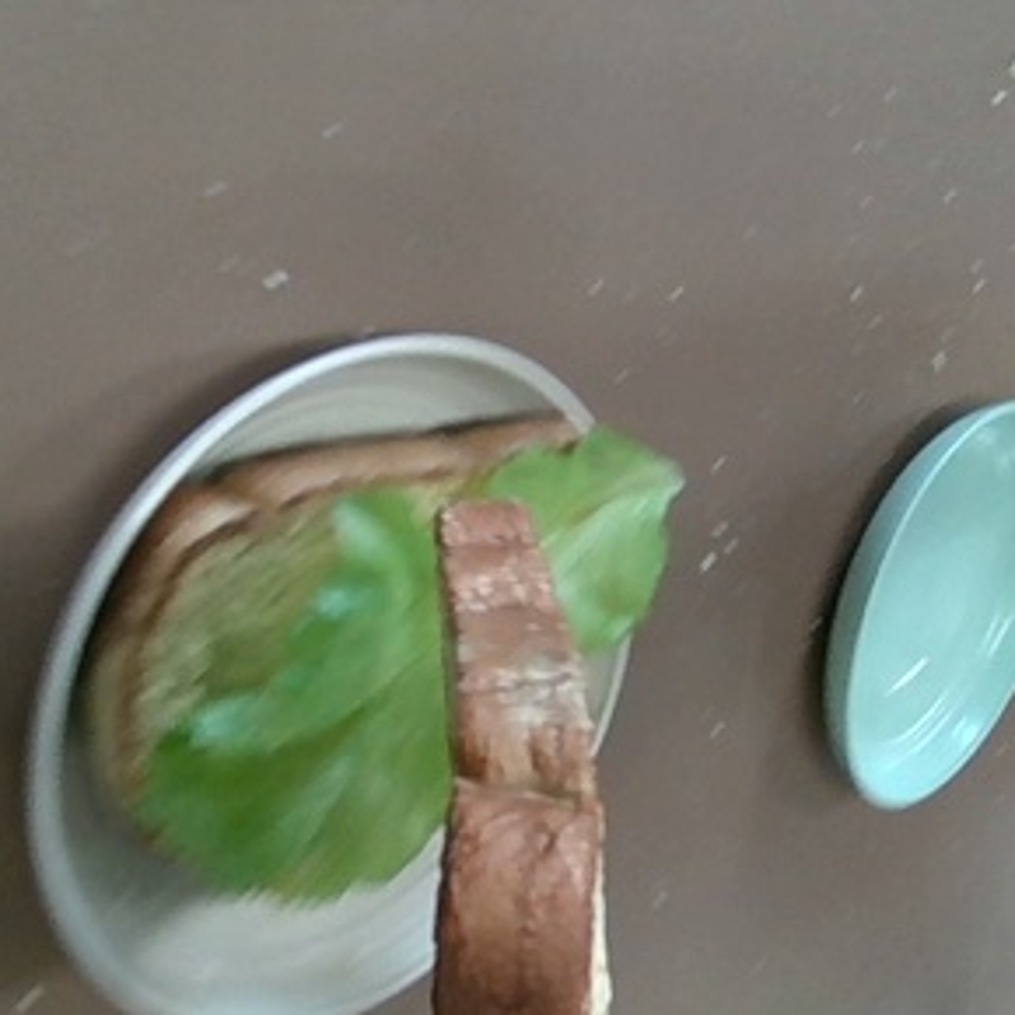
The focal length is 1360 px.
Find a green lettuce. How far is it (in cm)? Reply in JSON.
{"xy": [299, 785], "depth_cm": 33.0}
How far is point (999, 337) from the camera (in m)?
0.63
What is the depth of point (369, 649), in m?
0.32
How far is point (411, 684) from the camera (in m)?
0.34
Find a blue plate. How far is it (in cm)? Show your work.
Pixel: (960, 558)
Opposite edges: (878, 802), (1011, 404)
Apparent size = √((1011 - 878)² + (802 - 404)²) = 420 px
Physical size ≈ 19.7 cm
Depth = focal length · physical size / apparent size = 1360 · 19.7 / 420 = 63.8 cm
